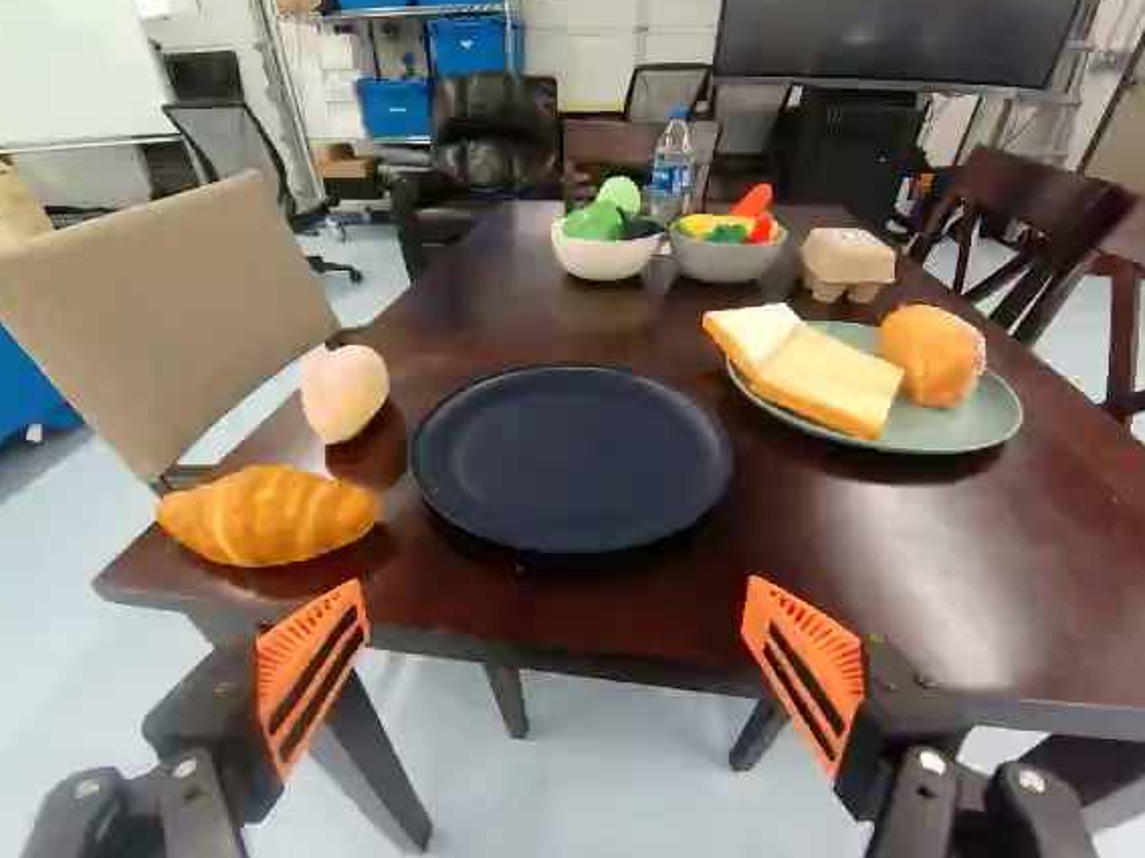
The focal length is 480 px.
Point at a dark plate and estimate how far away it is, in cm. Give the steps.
Location: (572, 455)
Opposite edges: (408, 465), (732, 465)
Apparent size = 732 - 408 = 324 px
Actual size ≈ 24.4 cm
Depth = focal length * actual size / apparent size = 480 * 24.4 / 324 = 36.1 cm
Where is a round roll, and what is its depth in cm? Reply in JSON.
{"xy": [933, 354], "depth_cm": 43.0}
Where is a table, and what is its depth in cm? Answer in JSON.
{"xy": [1022, 594], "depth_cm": 29.0}
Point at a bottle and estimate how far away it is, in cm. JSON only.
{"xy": [675, 168], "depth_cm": 72.9}
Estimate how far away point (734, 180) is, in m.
3.185
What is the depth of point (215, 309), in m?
0.644
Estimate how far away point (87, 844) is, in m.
0.088
